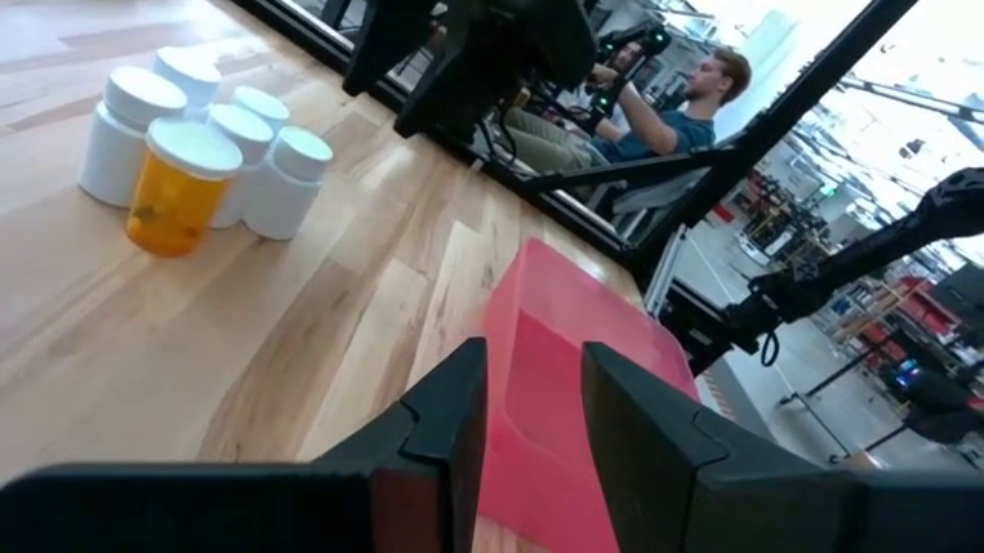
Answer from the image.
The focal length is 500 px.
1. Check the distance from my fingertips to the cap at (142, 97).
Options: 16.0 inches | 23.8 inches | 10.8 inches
10.8 inches
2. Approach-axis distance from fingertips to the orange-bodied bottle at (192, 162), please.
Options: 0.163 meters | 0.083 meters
0.163 meters
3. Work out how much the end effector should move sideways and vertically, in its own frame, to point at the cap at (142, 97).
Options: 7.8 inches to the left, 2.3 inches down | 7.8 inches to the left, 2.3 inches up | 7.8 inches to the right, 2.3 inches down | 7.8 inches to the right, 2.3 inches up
7.8 inches to the left, 2.3 inches up
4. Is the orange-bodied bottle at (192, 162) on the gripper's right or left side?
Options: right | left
left
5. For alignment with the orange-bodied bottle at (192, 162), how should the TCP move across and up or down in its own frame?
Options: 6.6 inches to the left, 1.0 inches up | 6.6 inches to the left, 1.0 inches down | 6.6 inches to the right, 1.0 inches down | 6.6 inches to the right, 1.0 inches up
6.6 inches to the left, 1.0 inches up
